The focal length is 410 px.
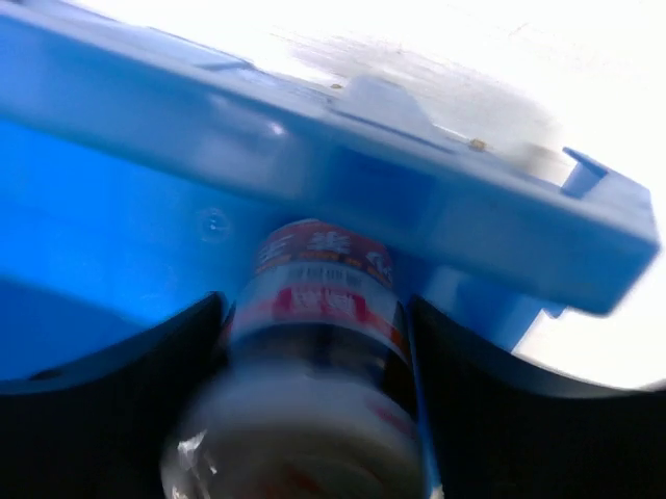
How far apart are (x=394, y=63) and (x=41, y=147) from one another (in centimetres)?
14.2

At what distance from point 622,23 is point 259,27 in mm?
117

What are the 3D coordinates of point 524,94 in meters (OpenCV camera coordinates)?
(0.066, -0.056, 0.139)

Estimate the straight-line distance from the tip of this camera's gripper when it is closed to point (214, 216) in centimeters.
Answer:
5.7

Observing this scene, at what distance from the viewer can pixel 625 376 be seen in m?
0.190

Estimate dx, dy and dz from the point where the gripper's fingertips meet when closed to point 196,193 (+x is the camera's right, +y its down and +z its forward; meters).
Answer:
(-0.049, -0.042, 0.016)

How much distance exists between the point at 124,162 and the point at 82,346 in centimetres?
9.7

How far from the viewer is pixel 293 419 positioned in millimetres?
80

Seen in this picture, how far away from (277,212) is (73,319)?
0.390 feet

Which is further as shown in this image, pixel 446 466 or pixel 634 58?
pixel 634 58

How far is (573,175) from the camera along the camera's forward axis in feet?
0.485

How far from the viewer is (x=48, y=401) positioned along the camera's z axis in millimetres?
60

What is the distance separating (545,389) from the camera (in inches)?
2.54

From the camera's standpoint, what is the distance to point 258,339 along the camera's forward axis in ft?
0.317

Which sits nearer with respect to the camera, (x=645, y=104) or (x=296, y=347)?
(x=296, y=347)

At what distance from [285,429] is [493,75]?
0.421ft

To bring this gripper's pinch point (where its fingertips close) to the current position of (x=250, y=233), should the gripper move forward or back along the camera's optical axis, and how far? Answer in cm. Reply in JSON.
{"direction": "forward", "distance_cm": 2.1}

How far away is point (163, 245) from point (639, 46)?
19.0 cm

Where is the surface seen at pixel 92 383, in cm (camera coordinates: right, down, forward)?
(-4.2, 2.2, 7.1)

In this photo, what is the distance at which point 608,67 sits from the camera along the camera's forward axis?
0.133 m

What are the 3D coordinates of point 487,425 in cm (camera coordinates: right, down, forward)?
(3.0, 3.3, 7.9)

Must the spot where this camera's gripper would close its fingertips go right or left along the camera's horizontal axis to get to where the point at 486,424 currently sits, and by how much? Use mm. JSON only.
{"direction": "right", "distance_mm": 36}

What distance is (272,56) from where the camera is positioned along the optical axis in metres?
0.141

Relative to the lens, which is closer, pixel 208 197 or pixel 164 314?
pixel 208 197

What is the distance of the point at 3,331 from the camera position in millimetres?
192

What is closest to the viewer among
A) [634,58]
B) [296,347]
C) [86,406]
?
[86,406]

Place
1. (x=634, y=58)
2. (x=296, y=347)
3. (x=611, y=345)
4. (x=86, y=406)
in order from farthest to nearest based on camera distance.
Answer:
(x=611, y=345), (x=634, y=58), (x=296, y=347), (x=86, y=406)
